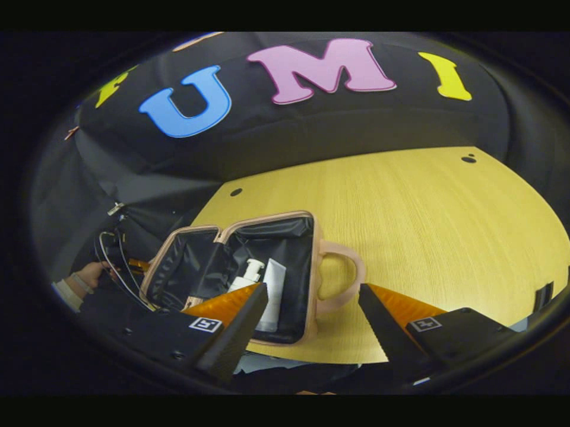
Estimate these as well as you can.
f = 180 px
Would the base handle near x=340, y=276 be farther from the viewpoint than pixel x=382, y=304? yes
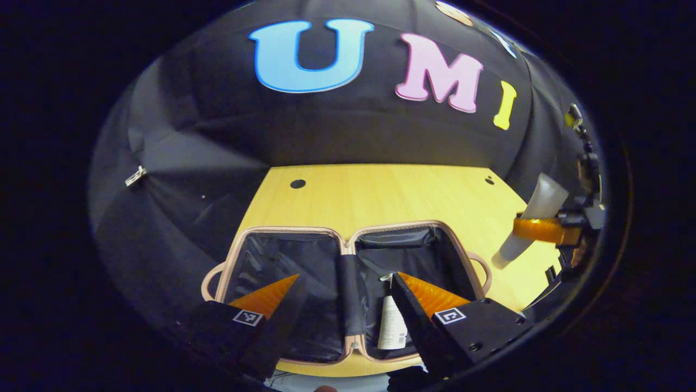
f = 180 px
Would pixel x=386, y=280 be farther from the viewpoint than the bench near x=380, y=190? no
